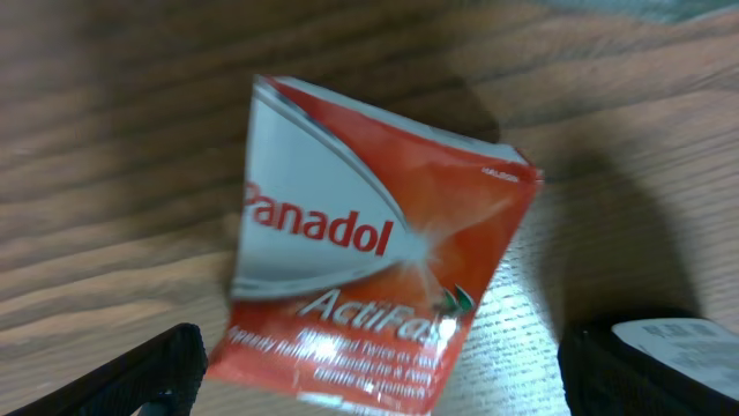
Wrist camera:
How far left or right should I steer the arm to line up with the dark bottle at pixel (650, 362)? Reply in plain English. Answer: Roughly 5.3 cm to the right.
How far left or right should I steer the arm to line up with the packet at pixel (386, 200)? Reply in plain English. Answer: Roughly 0.4 cm to the right.
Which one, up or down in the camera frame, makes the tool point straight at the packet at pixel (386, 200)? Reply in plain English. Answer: Shift up.
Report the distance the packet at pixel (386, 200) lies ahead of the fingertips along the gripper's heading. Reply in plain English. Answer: 0.8 cm.
